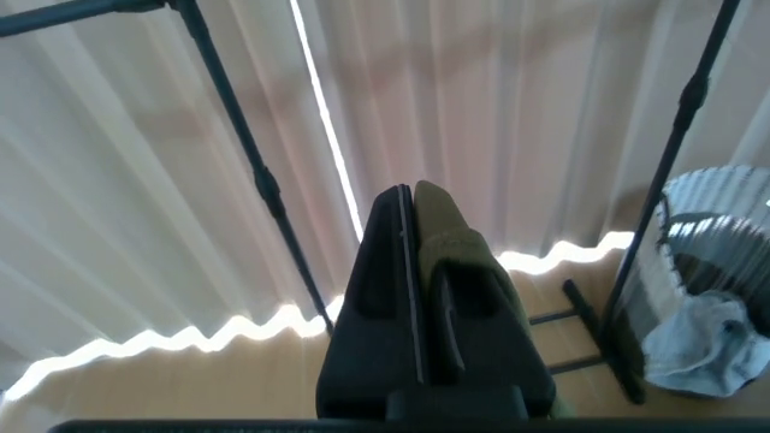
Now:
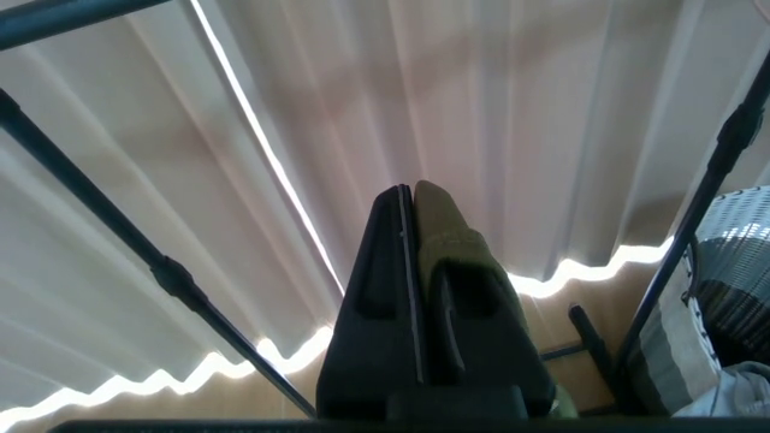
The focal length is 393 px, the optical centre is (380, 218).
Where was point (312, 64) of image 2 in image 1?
[369, 43]
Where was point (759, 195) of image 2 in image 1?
[722, 174]
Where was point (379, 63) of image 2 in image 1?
[421, 45]
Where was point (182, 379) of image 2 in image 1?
[208, 336]
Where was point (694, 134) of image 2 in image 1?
[668, 122]
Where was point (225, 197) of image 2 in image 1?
[282, 154]
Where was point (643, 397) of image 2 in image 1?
[625, 354]
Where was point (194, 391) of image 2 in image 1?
[219, 350]
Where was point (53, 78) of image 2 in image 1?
[170, 41]
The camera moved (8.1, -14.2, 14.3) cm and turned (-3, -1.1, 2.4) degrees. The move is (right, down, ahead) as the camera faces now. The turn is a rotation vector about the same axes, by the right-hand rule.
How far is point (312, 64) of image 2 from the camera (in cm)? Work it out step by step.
In image 1: (369, 43)
Lens distortion: small
Without the rotation = (369, 43) rotated by (3, 1.1, -2.4) degrees = (368, 18)
Disparity in x = 368 - 312 = 56 px
Pixels from centre = 368 - 380 = -12 px
Depth = (focal length × move right - pixels from centre × move ahead) / disparity = (393 × 8.1 - (-12) × 14.3) / 56 = (3183.3 - (-171.6)) / 56 = 3354.9 / 56 = 59.9 cm
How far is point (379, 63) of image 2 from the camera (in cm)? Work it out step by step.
In image 1: (421, 45)
Lens distortion: small
Without the rotation = (421, 45) rotated by (3, 1.1, -2.4) degrees = (422, 18)
Disparity in y = 18 - 63 = -45 px
Pixels from centre = 18 - 218 = -200 px
Depth = (focal length × move down - pixels from centre × move ahead) / disparity = (393 × (-14.2) - (-200) × 14.3) / (-45) = (-5580.6 - (-2860)) / (-45) = -2720.6 / (-45) = 60.5 cm
